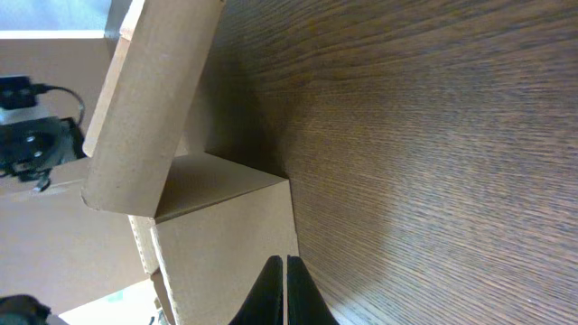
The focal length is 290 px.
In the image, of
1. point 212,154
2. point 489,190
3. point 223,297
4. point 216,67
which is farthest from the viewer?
point 212,154

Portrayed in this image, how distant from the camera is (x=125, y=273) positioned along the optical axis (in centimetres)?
78.0

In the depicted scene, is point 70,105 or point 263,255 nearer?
point 263,255

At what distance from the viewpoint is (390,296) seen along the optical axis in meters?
0.165

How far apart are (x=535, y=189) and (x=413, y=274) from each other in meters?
0.073

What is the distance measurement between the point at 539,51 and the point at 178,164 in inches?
11.55

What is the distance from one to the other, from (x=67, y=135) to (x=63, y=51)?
53.9cm

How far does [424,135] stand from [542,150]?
0.040m

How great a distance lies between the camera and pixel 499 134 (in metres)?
0.103

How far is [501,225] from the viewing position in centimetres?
11.0

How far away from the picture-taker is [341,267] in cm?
19.6

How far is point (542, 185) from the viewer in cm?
9.7

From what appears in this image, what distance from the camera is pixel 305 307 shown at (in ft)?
0.202

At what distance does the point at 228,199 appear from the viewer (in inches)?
7.86

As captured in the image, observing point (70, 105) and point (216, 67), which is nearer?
point (216, 67)

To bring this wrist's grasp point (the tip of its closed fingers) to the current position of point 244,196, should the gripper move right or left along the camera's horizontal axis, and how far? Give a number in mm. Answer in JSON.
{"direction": "left", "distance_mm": 29}

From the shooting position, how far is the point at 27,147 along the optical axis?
385 mm

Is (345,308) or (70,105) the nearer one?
(345,308)

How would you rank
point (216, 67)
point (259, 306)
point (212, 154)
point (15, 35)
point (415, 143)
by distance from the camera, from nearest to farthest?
1. point (259, 306)
2. point (415, 143)
3. point (216, 67)
4. point (212, 154)
5. point (15, 35)

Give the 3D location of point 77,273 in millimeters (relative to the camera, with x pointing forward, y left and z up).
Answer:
(724, 522, -281)

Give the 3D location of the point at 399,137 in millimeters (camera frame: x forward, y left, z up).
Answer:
(137, -53, 11)

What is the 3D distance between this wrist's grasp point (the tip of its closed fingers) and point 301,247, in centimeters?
14.3

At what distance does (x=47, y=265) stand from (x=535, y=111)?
0.926m

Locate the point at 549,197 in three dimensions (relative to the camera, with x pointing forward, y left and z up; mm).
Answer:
(96, -87, -12)

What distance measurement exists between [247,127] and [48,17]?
29.96 inches

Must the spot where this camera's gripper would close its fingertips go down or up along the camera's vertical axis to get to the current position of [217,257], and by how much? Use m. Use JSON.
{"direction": "down", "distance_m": 0.030}

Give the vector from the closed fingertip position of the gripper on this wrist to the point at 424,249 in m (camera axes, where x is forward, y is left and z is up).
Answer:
(0.045, -0.066, -0.008)
